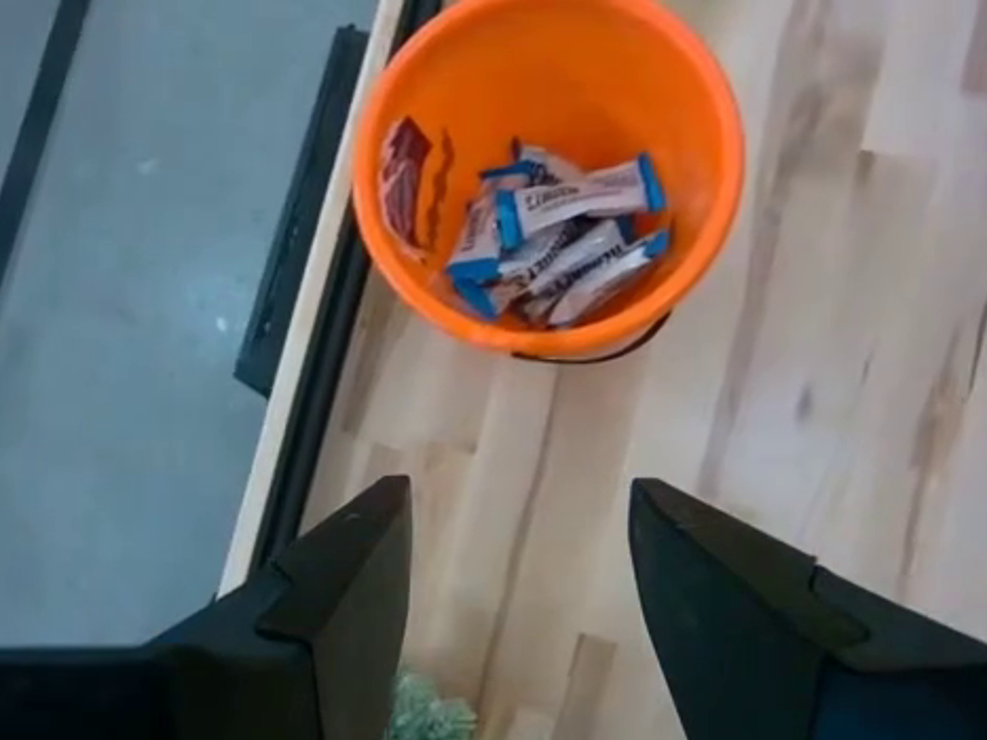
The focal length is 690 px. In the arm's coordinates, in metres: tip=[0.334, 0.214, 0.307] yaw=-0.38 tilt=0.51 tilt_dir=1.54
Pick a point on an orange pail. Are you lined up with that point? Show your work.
Orange pail: pixel (588, 77)
Where the gripper would land: (579, 483)
Offset right in the image ≈ 0.014 m
Offset up in the image ≈ 0.206 m
Image right, in the arm's axes = (cos(yaw), sin(yaw)) = (cos(-0.38), sin(-0.38)) = (0.929, -0.371)
Image up, in the arm's axes = (-sin(yaw), cos(yaw)) = (0.371, 0.929)
Move = offset right · image right + offset up · image up = 0.014 · (0.929, -0.371) + 0.206 · (0.371, 0.929) = (0.089, 0.186) m
Goal = tip + move = (0.334, 0.214) + (0.089, 0.186) = (0.423, 0.400) m
Length of the move = √(0.089² + 0.186²) = 0.206 m
Lined up (within 0.02 m)? 0.206 ≥ 0.02, so no
